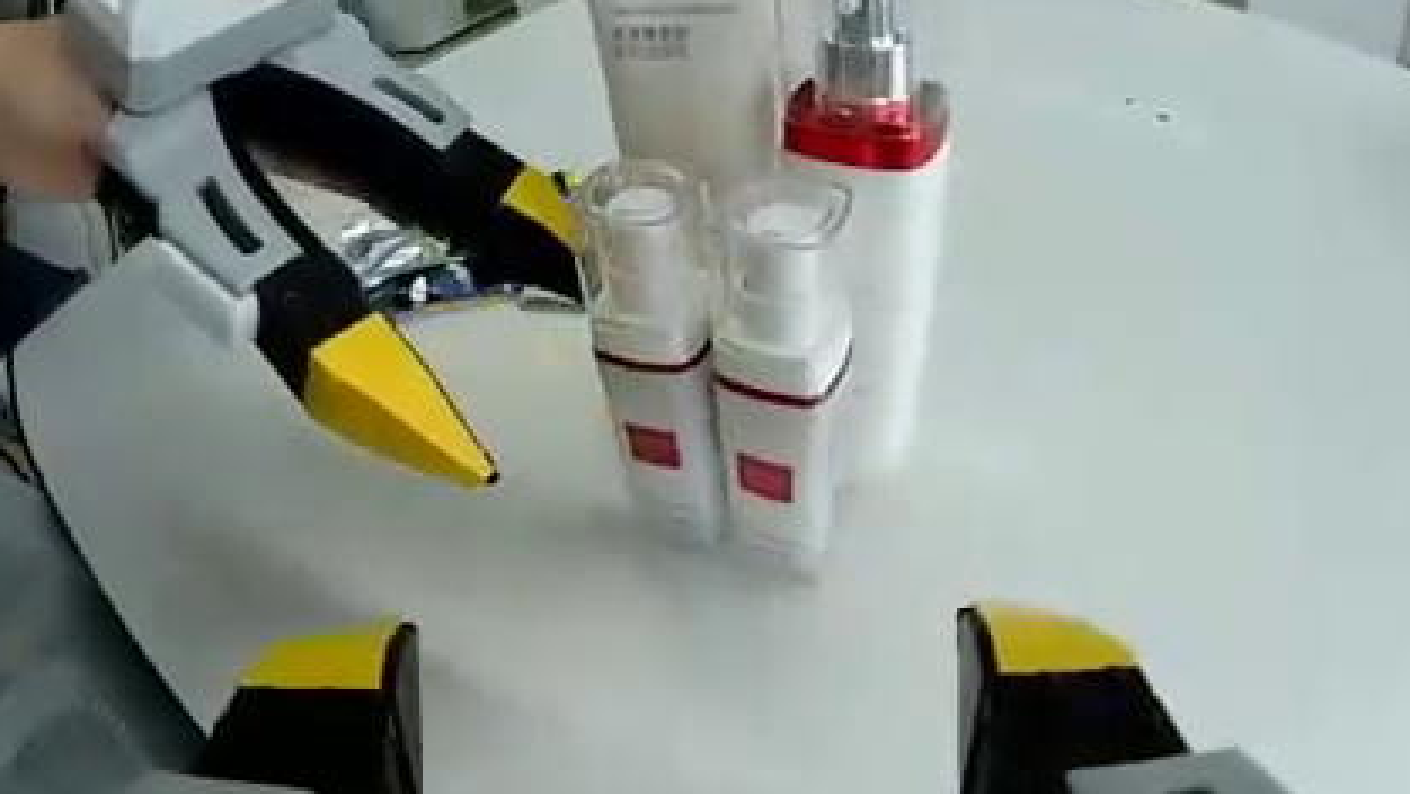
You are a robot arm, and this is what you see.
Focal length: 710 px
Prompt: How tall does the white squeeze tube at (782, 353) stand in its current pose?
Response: 119 mm.

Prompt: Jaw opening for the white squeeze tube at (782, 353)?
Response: 29 mm.

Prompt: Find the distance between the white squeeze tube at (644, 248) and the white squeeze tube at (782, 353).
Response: 37 mm.

